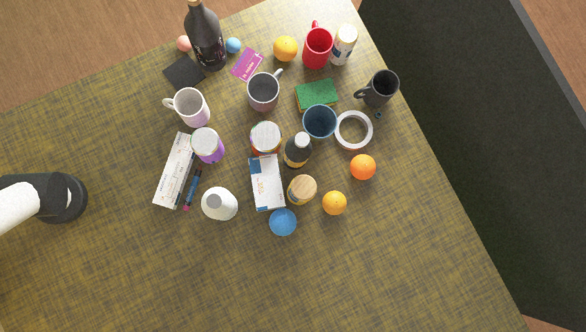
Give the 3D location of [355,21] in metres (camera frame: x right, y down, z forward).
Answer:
(0.169, -0.392, 1.129)

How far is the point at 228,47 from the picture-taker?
41.79 inches

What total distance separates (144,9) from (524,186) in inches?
69.33

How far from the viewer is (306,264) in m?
1.025

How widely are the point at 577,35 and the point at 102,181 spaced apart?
228.3 cm

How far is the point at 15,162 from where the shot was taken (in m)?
1.017

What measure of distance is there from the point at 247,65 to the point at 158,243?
19.76 inches

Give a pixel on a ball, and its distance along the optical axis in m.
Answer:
(233,45), 1.057 m

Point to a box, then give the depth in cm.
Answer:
[175,172], 100.3 cm

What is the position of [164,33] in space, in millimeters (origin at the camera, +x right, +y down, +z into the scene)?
(-605, -621, 1957)

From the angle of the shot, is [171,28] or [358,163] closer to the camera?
[358,163]

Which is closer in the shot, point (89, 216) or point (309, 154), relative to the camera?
point (309, 154)

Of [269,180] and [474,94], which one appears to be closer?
[269,180]

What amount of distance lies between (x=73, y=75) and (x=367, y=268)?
1.612m

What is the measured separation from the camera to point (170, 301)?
3.254 feet

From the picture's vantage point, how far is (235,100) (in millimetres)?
1075

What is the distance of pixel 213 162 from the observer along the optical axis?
3.359ft

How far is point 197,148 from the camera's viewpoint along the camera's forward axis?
0.928m

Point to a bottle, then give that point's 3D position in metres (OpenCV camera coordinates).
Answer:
(219, 204), at (-0.146, 0.076, 0.826)

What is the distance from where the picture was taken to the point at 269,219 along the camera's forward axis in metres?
0.993
